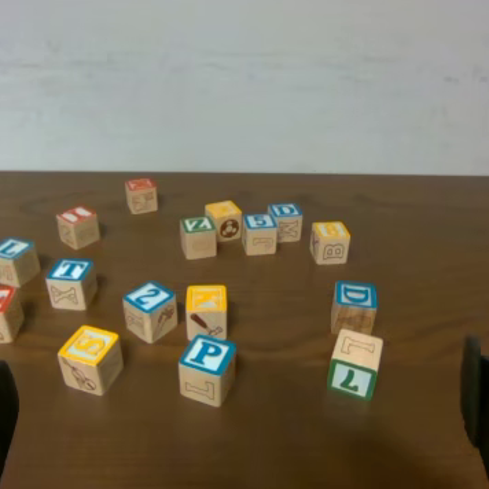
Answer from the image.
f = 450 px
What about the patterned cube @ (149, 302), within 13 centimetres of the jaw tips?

No.

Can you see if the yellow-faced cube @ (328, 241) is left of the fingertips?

No.

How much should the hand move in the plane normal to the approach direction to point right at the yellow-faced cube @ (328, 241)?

Right by 8.8 centimetres, down by 10.7 centimetres.

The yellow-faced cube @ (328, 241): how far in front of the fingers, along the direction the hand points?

~31.7 centimetres.

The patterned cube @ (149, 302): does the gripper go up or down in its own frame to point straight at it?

Down.

